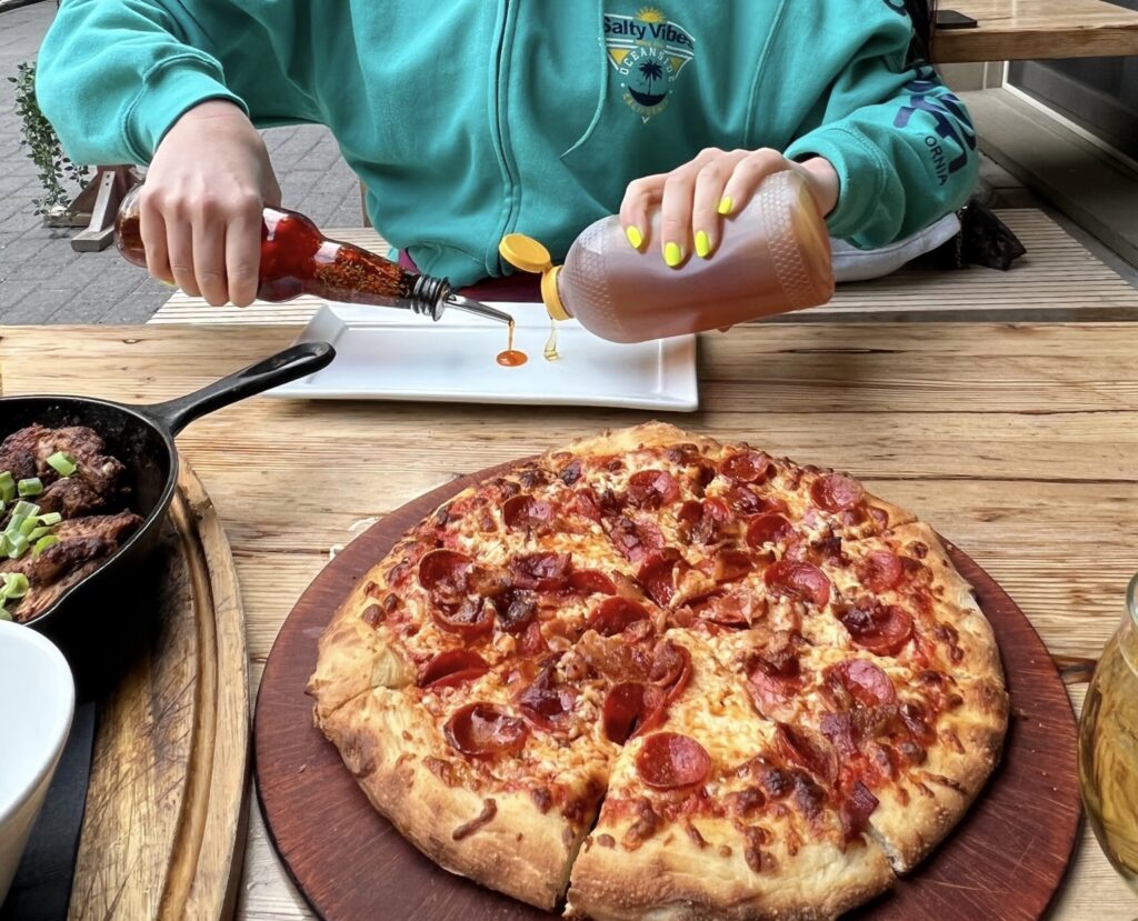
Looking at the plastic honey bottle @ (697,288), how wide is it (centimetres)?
Approximately 7.2 centimetres.
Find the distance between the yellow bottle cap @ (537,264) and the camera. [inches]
36.1 inches from the camera.
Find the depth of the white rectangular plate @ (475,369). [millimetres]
Somewhere near 937 millimetres.
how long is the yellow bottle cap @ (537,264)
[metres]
0.065 metres, roughly.
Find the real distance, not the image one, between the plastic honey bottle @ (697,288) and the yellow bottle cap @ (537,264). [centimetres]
The distance is about 13.1 centimetres.
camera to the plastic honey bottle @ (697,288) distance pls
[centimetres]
82.9 centimetres or so.
